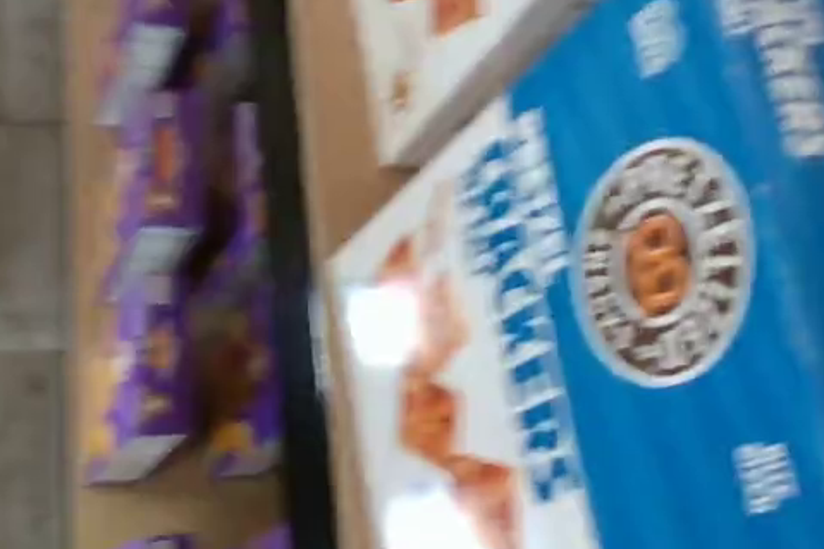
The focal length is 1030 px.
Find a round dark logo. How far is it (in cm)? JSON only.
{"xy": [664, 241], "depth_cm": 24.1}
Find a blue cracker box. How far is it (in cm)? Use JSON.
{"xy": [714, 141], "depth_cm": 22.9}
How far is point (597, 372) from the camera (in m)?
0.259
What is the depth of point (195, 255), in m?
1.081
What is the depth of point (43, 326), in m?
1.090
